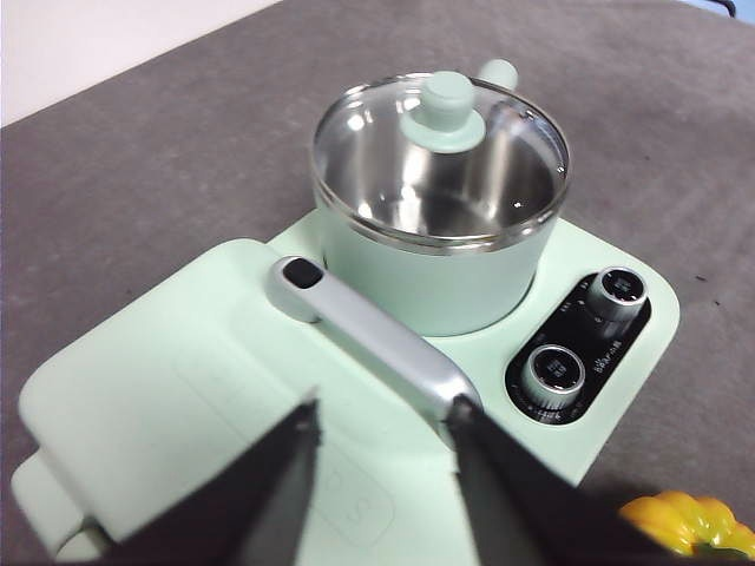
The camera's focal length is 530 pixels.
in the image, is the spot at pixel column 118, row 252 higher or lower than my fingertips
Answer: Higher.
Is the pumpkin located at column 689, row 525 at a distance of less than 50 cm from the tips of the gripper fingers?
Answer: Yes.
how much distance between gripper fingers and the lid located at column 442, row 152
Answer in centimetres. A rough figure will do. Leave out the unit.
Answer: 22
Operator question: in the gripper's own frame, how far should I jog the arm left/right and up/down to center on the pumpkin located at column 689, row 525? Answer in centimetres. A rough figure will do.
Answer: 16 right and 15 down
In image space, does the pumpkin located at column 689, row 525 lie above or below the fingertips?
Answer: Below.
